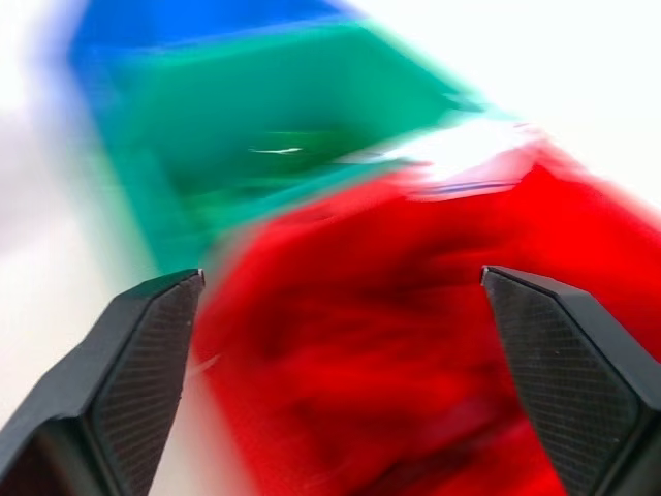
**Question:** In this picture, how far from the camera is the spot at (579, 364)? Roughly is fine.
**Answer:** Estimated at 66 millimetres.

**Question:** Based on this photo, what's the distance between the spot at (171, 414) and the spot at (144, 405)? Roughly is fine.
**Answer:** That's roughly 14 millimetres.

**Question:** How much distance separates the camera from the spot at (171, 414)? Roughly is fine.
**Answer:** 79 millimetres.

